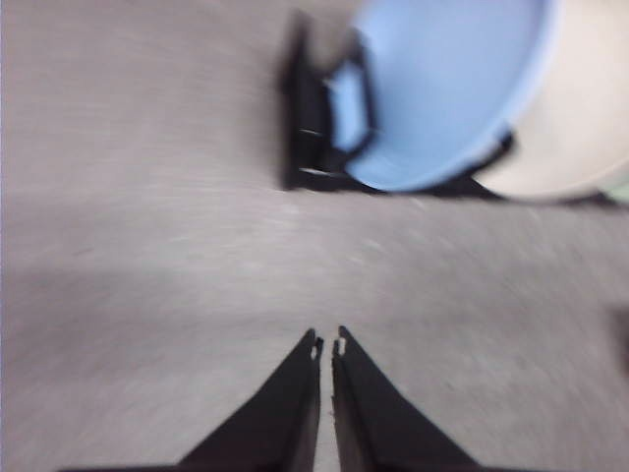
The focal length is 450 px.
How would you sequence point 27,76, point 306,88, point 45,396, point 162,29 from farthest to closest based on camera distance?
point 162,29 > point 27,76 > point 306,88 > point 45,396

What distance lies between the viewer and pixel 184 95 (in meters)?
0.385

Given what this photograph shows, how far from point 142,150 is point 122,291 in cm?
11.5

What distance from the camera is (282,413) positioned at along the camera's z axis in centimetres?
8.3

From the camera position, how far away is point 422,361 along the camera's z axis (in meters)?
0.347

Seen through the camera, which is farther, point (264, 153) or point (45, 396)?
point (264, 153)

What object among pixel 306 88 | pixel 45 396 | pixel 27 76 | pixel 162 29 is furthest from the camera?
pixel 162 29

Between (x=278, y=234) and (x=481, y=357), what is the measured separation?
19.2 cm

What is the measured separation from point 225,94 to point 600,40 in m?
0.321

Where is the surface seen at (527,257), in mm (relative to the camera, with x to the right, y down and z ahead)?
(188, 20, 421)

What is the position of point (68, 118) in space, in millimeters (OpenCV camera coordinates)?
(-199, -90, 345)

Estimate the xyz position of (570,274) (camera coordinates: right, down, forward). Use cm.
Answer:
(23.1, 3.8, 42.7)

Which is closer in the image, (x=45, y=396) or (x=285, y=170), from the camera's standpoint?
(x=45, y=396)

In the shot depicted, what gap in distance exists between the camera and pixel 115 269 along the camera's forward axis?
1.014 feet

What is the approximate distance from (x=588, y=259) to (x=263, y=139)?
33.4 centimetres

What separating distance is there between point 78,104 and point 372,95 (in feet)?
0.756

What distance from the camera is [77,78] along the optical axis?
362 mm

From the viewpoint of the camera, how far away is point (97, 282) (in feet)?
0.991

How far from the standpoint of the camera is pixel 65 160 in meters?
0.330

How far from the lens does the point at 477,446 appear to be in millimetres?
332

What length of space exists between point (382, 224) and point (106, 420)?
0.249 m

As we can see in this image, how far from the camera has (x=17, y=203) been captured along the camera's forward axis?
308 mm

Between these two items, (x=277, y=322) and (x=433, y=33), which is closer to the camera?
(x=277, y=322)
